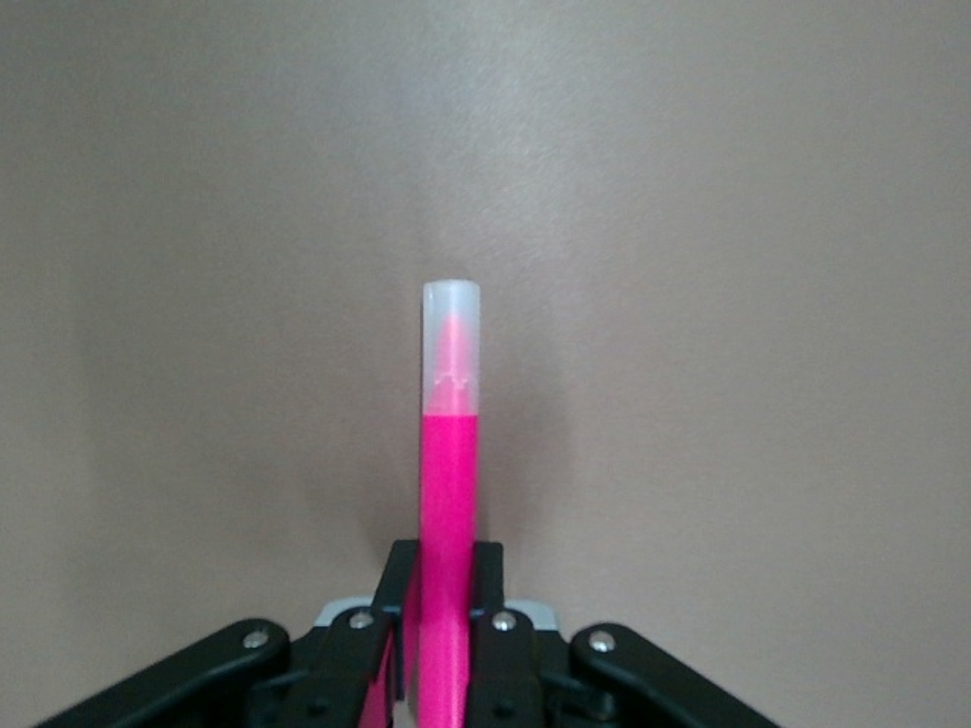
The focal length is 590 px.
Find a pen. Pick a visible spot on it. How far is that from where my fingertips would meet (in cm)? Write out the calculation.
Where the fingertips would meet: at (450, 580), depth ≈ 16.4 cm
Pen: at (451, 501), depth ≈ 15.0 cm
Ahead = object depth - fingertip depth = 15.0 - 16.4 = -1.4 cm
Right of the fingertips ≈ 0.1 cm
Down from the fingertips ≈ -2.5 cm
Total distance = √(ahead² + right² + down²) = √((-1.4)² + 0.1² + (-2.5)²) = 2.9 cm
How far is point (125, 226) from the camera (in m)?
0.161
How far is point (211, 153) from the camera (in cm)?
16.3
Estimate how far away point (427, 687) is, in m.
0.147
